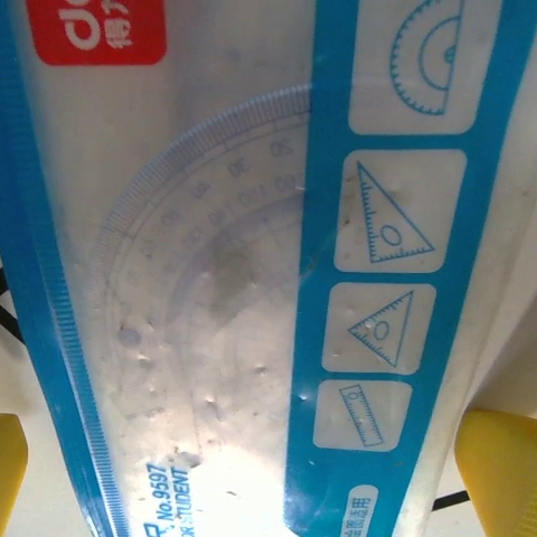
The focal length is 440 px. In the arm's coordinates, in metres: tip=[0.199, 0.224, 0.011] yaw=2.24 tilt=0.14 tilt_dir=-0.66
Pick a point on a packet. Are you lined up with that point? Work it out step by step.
Packet: at (231, 257)
Spot straight below the gripper: (239, 436)
Error right in the image ≈ 0.000 m
Error up in the image ≈ 0.043 m
Image right, in the arm's axes = (cos(yaw), sin(yaw)) = (cos(2.24), sin(2.24)) = (-0.620, 0.784)
Image up, in the arm's axes = (-sin(yaw), cos(yaw)) = (-0.784, -0.620)
Move = error right * image right + error up * image up = 0.000 * (-0.620, 0.784) + 0.043 * (-0.784, -0.620) = (-0.034, -0.027) m
Goal = tip + move = (0.199, 0.224) + (-0.034, -0.027) = (0.165, 0.197) m
Length of the move = sqrt((-0.034)^2 + (-0.027)^2) = 0.043 m
Lined up (within 0.02 m)? 0.043 >= 0.02, so no
